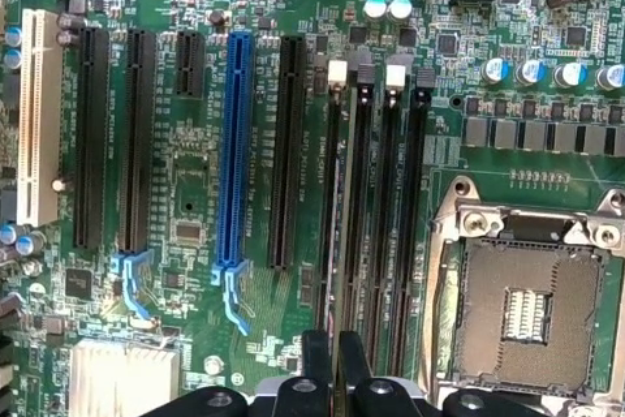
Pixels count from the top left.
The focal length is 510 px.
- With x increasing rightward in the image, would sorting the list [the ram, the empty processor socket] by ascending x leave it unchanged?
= yes
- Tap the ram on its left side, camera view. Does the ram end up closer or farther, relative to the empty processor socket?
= closer
